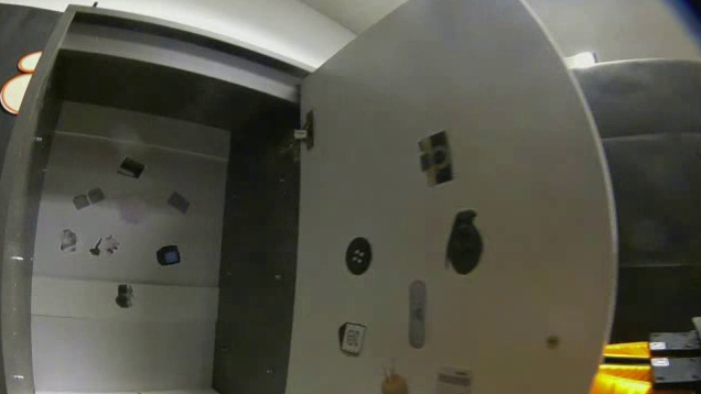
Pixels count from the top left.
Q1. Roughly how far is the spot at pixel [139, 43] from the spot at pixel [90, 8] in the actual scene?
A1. 9.8 cm.

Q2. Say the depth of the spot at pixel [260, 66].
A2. 50.7 cm.

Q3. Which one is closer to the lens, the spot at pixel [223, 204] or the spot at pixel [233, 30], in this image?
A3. The spot at pixel [223, 204].

